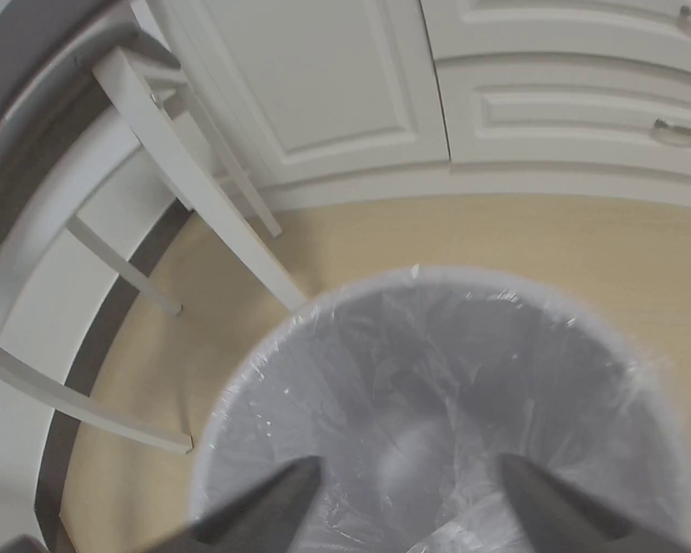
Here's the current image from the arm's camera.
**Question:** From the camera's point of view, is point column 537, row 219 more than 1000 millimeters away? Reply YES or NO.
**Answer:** NO

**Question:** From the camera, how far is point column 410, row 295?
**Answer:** 143 millimeters

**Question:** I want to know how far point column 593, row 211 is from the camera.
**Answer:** 383 millimeters

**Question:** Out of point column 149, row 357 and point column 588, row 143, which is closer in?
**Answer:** point column 588, row 143

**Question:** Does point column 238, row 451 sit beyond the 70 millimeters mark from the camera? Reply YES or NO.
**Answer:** YES

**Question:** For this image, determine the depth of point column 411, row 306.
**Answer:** 144 millimeters

